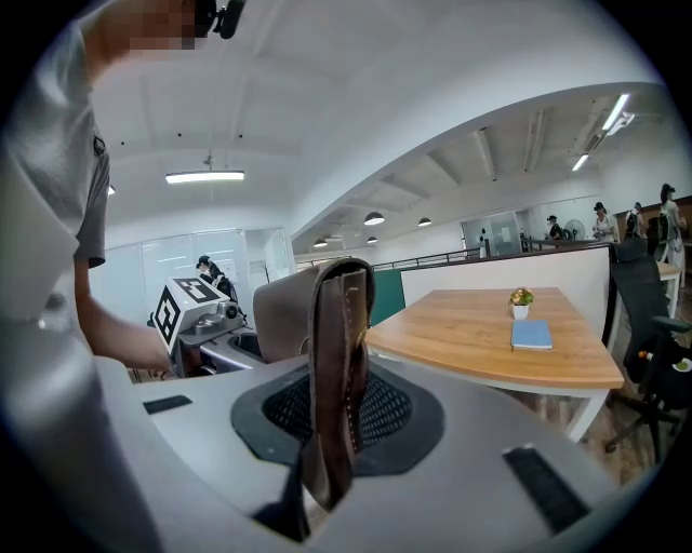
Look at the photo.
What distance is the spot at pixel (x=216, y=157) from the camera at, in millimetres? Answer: approx. 2185 mm
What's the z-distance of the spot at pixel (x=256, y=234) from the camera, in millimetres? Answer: approx. 3598 mm
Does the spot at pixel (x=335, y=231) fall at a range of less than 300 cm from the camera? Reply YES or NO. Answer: NO
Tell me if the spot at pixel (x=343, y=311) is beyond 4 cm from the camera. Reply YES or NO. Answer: YES
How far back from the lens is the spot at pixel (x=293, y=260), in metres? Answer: approx. 3.920 m
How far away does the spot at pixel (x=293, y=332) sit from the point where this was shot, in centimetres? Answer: approx. 13.2 cm
